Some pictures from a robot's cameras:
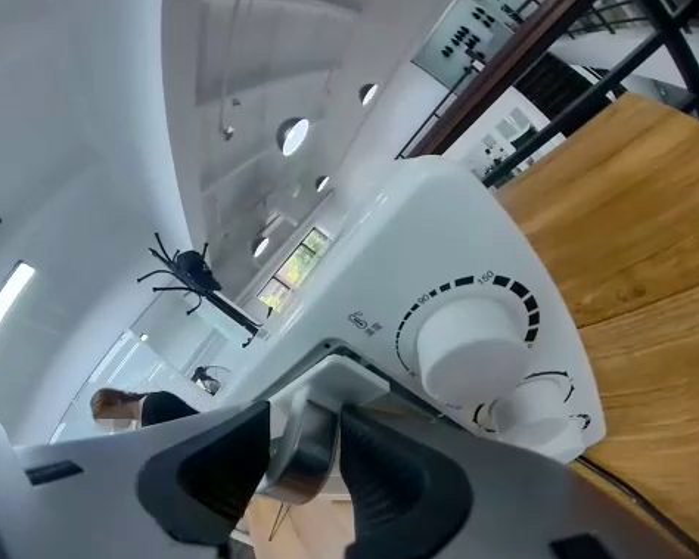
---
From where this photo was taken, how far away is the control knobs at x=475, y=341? Looks like 57mm.
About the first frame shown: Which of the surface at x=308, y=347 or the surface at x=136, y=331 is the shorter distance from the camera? It looks like the surface at x=308, y=347 is nearer.
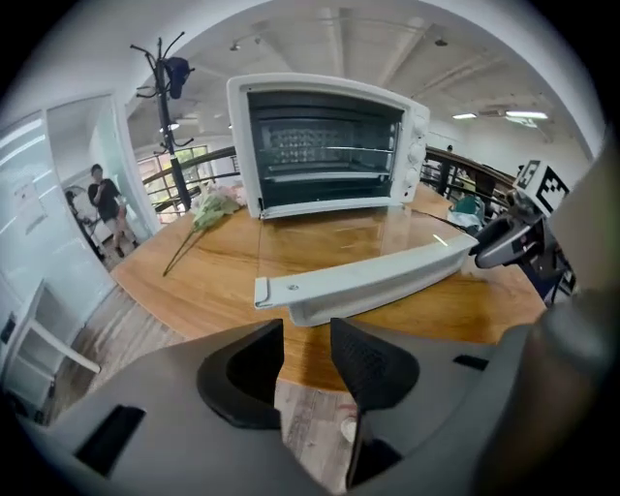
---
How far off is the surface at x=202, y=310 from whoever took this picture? 144mm.
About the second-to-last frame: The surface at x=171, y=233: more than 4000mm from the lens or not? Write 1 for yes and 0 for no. 0
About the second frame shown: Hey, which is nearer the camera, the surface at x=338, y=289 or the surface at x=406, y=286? The surface at x=338, y=289, by the look of it.
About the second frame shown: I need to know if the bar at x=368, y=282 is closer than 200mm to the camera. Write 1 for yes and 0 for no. 1
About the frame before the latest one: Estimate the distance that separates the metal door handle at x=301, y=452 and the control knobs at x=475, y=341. About 71mm.
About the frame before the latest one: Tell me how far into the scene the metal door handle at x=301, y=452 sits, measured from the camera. That's 68mm.
